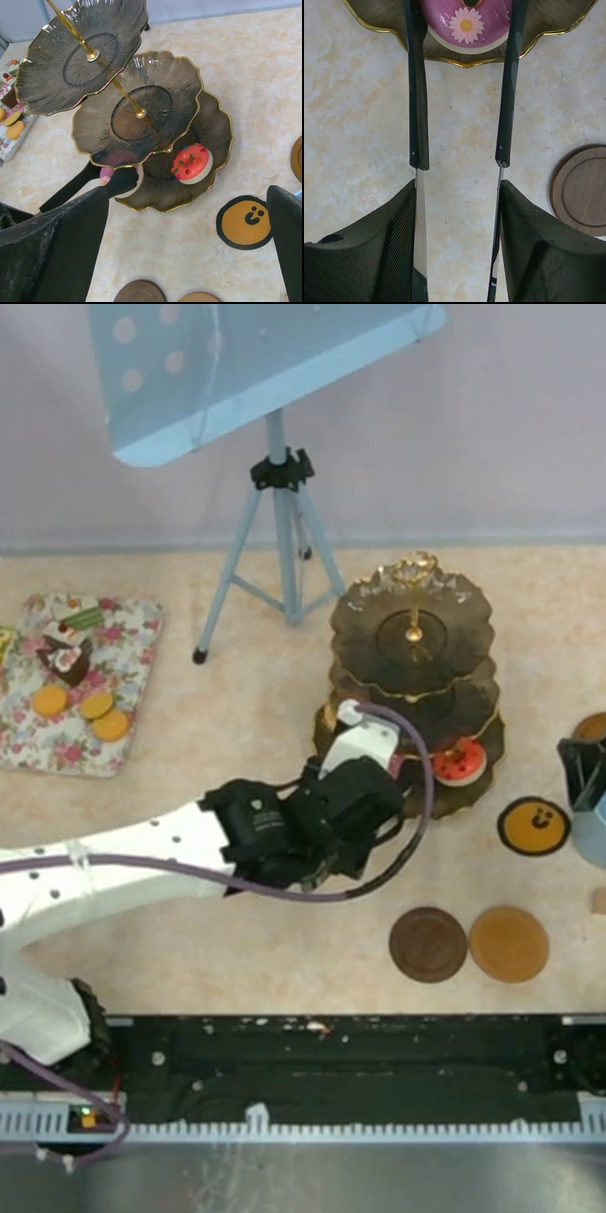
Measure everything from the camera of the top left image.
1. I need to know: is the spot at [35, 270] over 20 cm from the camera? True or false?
False.
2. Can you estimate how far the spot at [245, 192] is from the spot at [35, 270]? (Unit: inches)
About 14.9 in.
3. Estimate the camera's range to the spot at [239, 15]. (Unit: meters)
About 0.602 m.
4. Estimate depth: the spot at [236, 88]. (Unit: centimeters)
About 51.1 cm.
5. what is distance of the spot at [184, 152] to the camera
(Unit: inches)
About 17.6 in.
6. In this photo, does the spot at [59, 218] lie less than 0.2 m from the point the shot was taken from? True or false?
True.
